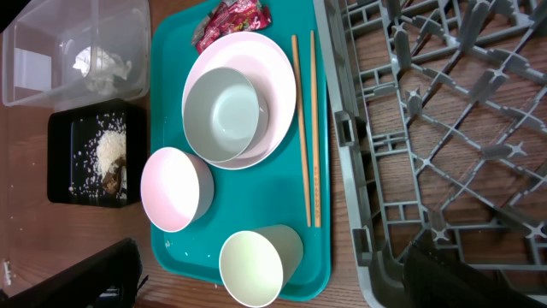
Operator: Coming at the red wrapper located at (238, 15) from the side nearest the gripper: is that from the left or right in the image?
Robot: right
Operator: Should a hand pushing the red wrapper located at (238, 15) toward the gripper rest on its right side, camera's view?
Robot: no
